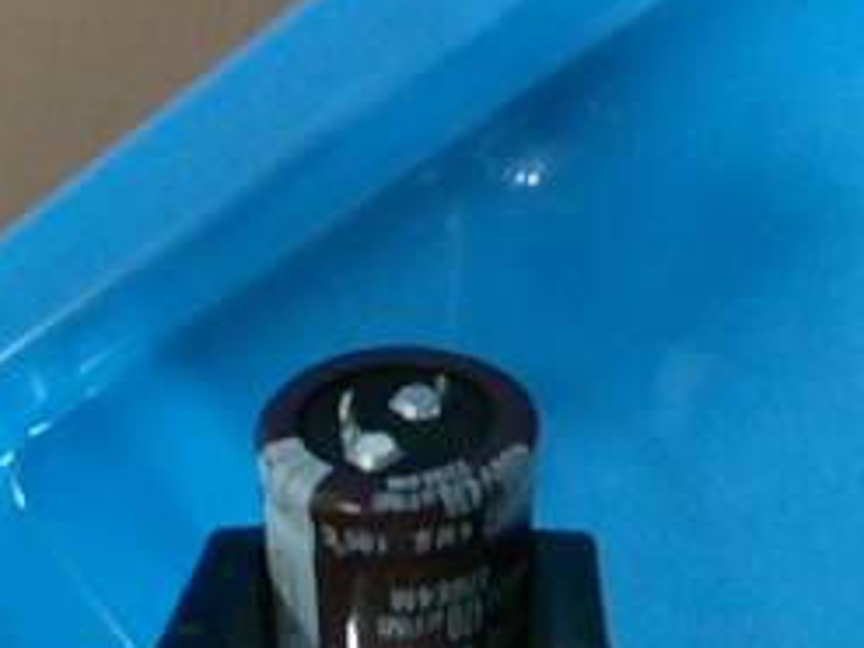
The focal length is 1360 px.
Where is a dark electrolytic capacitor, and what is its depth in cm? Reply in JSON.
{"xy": [397, 453], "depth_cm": 14.0}
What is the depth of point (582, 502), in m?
0.186
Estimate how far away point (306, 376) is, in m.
0.153
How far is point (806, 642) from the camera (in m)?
0.184
